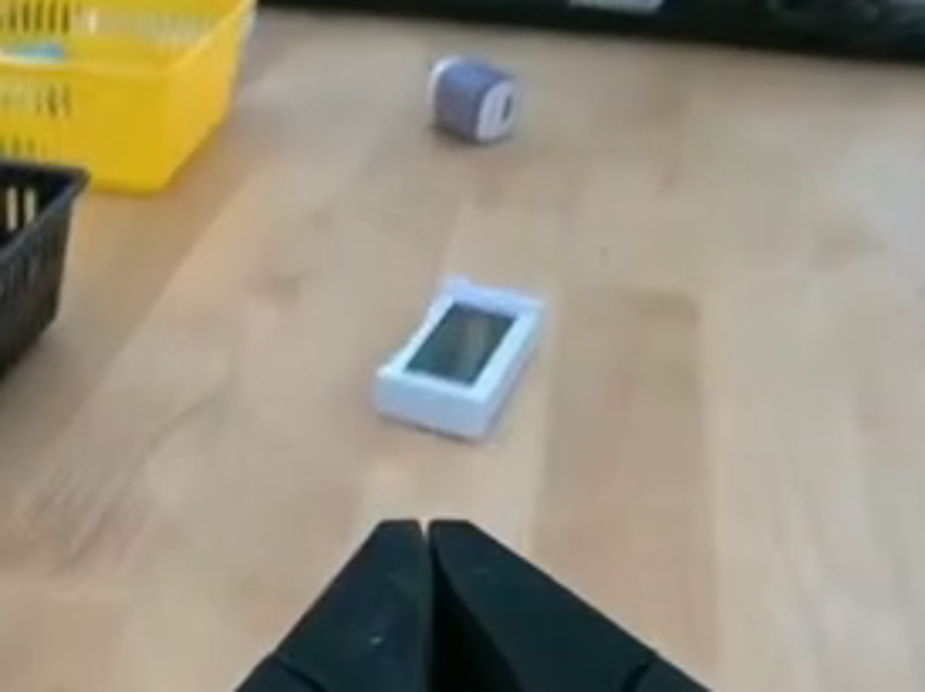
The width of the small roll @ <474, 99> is 3.8 cm.
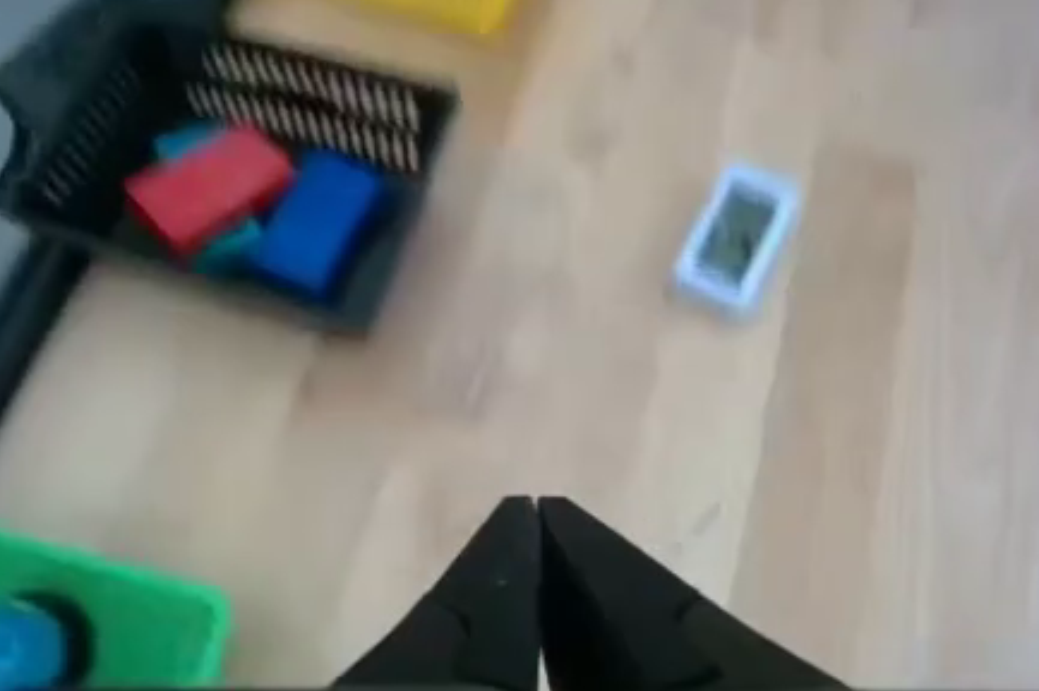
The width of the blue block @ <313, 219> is 3.5 cm.
